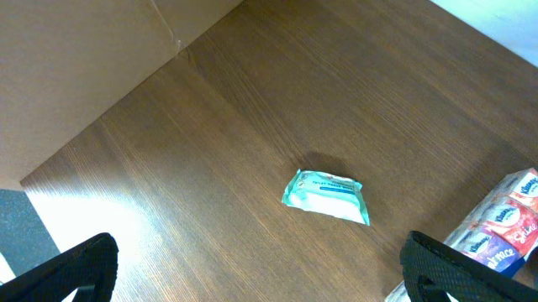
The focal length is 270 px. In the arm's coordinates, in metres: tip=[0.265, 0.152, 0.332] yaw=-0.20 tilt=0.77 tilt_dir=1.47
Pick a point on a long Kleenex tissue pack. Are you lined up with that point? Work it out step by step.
Long Kleenex tissue pack: at (493, 237)
Where the gripper would land if it went straight down: (288, 241)
Error right in the picture ≈ 0.260 m
Error up in the picture ≈ 0.007 m
Picture right, in the arm's axes = (cos(yaw), sin(yaw)) = (cos(-0.20), sin(-0.20)) = (0.980, -0.199)
Picture up, in the arm's axes = (-sin(yaw), cos(yaw)) = (0.199, 0.980)
Move = error right × picture right + error up × picture up = 0.260 × (0.980, -0.199) + 0.007 × (0.199, 0.980) = (0.256, -0.045) m
Goal = tip + move = (0.265, 0.152) + (0.256, -0.045) = (0.521, 0.107) m
Length of the move = √(0.256² + (-0.045)²) = 0.260 m
Lined up (within 0.02 m)? 0.260 ≥ 0.02, so no
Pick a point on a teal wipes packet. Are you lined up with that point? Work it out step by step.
Teal wipes packet: at (324, 193)
Where the gripper would land if it went straight down: (288, 241)
Error right in the picture ≈ 0.052 m
Error up in the picture ≈ 0.067 m
Picture right, in the arm's axes = (cos(yaw), sin(yaw)) = (cos(-0.20), sin(-0.20)) = (0.980, -0.199)
Picture up, in the arm's axes = (-sin(yaw), cos(yaw)) = (0.199, 0.980)
Move = error right × picture right + error up × picture up = 0.052 × (0.980, -0.199) + 0.067 × (0.199, 0.980) = (0.064, 0.055) m
Goal = tip + move = (0.265, 0.152) + (0.064, 0.055) = (0.329, 0.207) m
Length of the move = √(0.064² + 0.055²) = 0.084 m
Lined up (within 0.02 m)? 0.084 ≥ 0.02, so no
